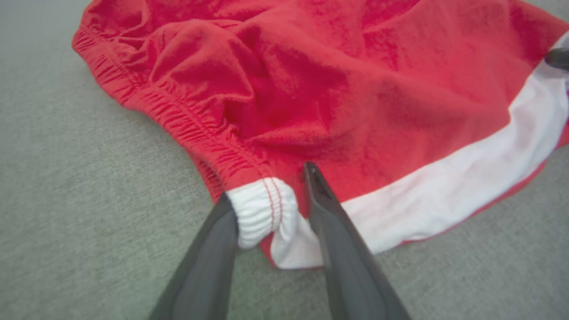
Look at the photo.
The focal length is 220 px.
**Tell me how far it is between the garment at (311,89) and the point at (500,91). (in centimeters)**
Approx. 12.0 centimetres

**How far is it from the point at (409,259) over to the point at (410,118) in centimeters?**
Approx. 6.6 centimetres

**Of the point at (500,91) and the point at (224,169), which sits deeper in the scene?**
The point at (500,91)

